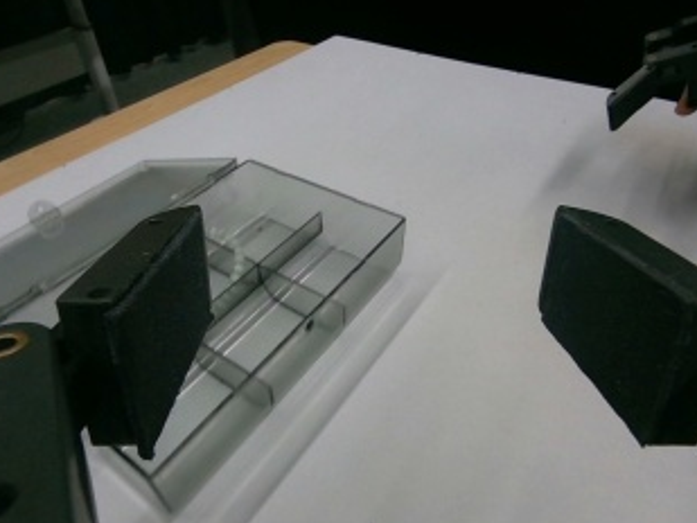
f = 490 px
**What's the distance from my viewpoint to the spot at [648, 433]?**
8.1 cm

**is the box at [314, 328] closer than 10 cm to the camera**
nope

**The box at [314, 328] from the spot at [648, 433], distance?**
17.0 cm

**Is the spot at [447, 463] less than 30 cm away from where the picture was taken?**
yep

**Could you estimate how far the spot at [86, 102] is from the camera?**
198.4 cm

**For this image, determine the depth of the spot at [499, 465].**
21.7 cm

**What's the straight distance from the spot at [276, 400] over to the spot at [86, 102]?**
215.8 cm

